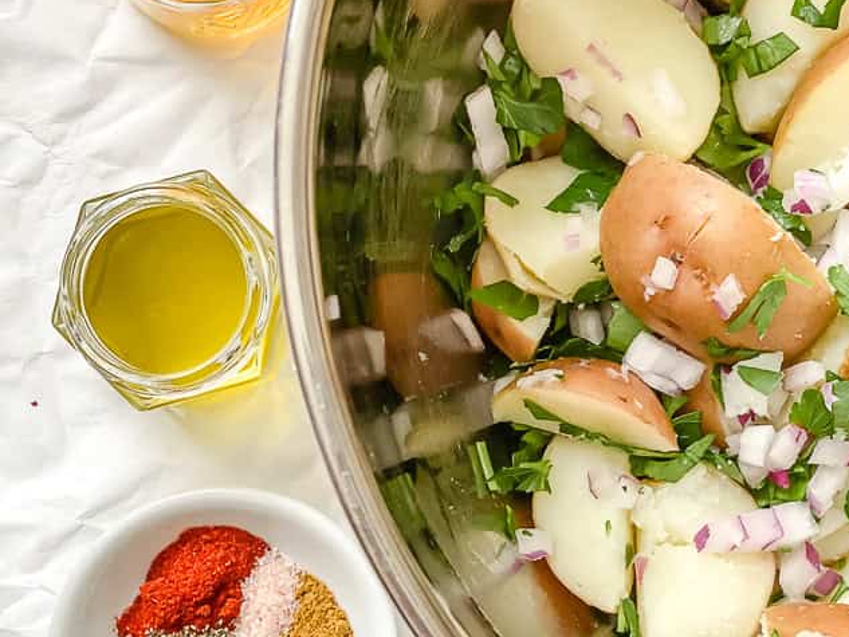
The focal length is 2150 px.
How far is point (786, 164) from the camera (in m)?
0.502
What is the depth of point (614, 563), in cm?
50.7
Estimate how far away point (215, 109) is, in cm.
57.0
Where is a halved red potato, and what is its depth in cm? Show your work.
Pixel: (706, 259)
Edges: (609, 197), (818, 331)
Span in pixels = √((818 − 609)² + (331 − 197)²) = 248 px
Physical span ≈ 5.6 cm
Depth = focal length × physical span ÷ span in pixels = 2150 × 5.6 ÷ 248 = 48.5 cm
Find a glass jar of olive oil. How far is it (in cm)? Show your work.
Pixel: (168, 290)
Edges: (160, 405), (176, 177)
Span in pixels = √((176 − 160)² + (405 − 177)²) = 229 px
Physical span ≈ 6.0 cm
Depth = focal length × physical span ÷ span in pixels = 2150 × 6.0 ÷ 229 = 56.3 cm
